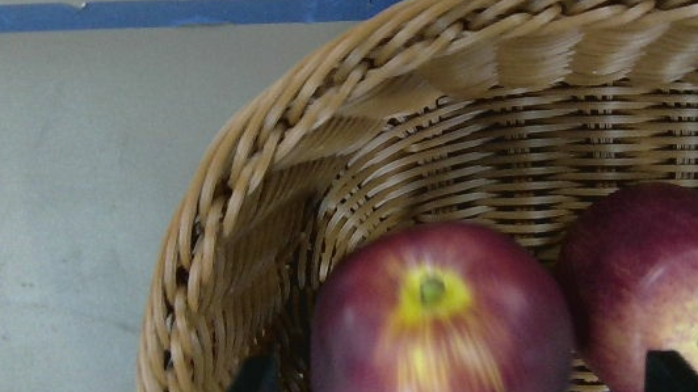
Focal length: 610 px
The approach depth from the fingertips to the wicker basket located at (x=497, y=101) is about 7.4 cm.
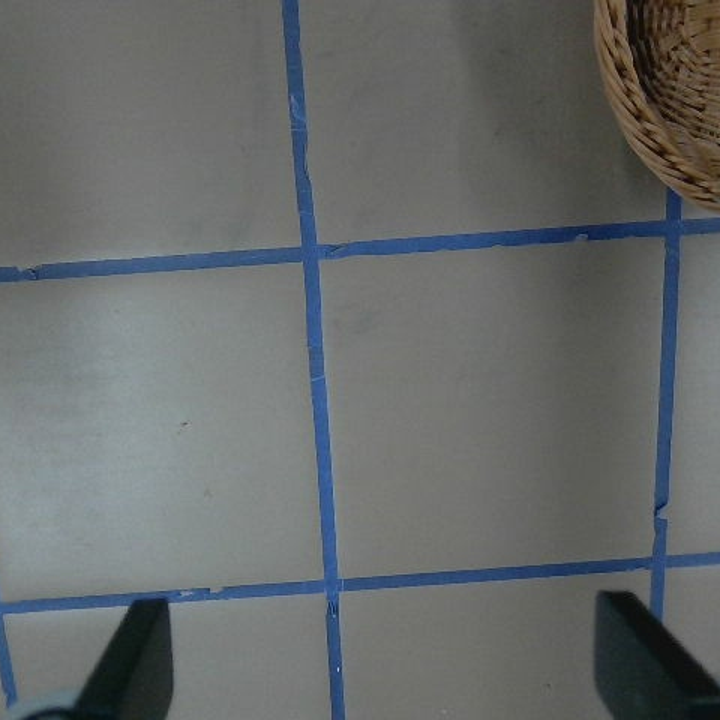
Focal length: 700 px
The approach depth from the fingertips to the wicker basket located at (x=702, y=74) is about 28.5 cm.
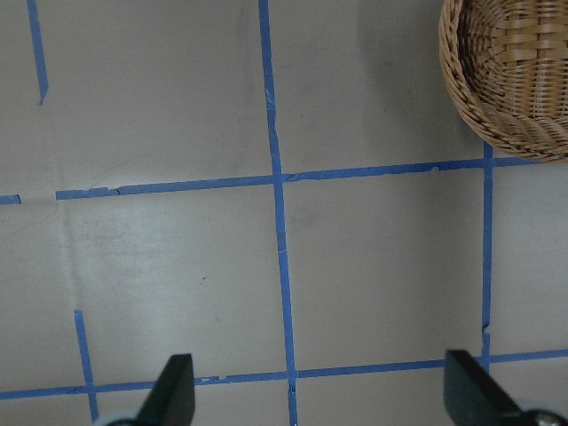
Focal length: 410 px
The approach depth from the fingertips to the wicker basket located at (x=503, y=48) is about 29.3 cm.
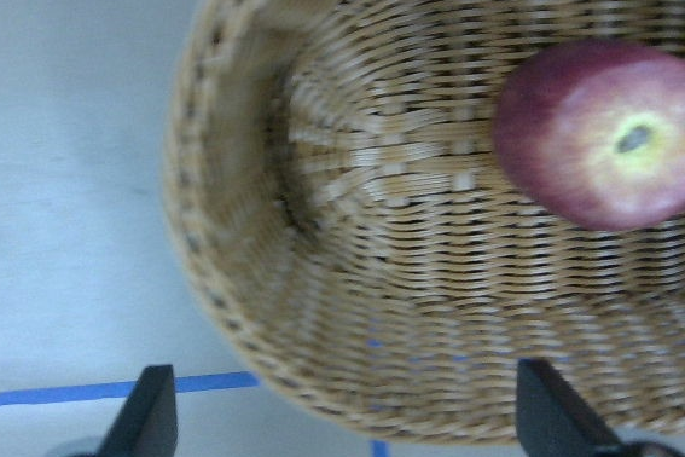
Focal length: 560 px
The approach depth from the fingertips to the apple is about 4.6 cm.
